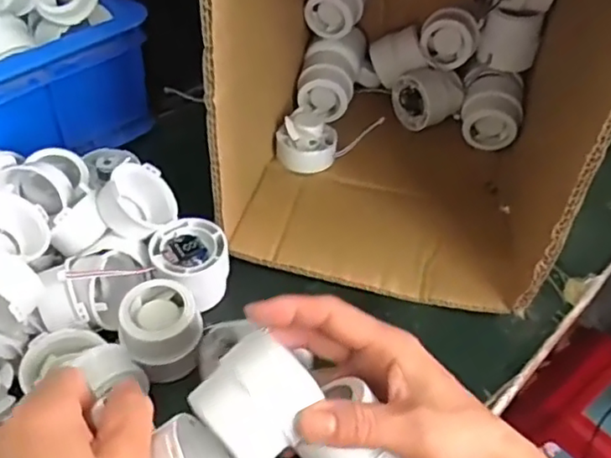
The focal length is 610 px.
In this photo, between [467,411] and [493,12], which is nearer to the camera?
[467,411]

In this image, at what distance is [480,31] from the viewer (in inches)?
22.46

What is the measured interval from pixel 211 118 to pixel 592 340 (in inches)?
35.31

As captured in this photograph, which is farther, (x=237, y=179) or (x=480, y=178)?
(x=480, y=178)

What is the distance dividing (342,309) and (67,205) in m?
0.214

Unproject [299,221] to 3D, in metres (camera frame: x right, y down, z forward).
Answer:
(-0.005, -0.007, 0.507)

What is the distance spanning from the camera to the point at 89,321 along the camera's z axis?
0.398m

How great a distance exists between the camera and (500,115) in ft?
1.806

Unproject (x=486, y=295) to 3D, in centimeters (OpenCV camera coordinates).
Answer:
(13.3, 4.9, 45.0)

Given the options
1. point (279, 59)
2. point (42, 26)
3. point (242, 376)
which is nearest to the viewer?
point (242, 376)

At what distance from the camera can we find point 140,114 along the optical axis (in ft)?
1.810

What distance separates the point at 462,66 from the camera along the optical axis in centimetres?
58.5

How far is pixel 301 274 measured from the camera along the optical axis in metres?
0.463

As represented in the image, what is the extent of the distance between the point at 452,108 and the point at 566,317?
8.81 inches

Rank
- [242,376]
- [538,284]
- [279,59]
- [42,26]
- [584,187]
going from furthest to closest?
[279,59] → [42,26] → [538,284] → [584,187] → [242,376]

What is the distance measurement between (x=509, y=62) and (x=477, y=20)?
0.050m

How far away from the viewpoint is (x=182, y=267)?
413 millimetres

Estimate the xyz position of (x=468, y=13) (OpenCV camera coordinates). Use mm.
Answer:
(154, -203, 575)

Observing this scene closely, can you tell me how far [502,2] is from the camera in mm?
537

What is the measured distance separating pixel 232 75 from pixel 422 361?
0.708 feet

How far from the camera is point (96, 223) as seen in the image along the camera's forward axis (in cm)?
42.8

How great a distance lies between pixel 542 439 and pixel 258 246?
0.843 m

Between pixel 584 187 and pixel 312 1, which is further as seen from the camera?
pixel 312 1
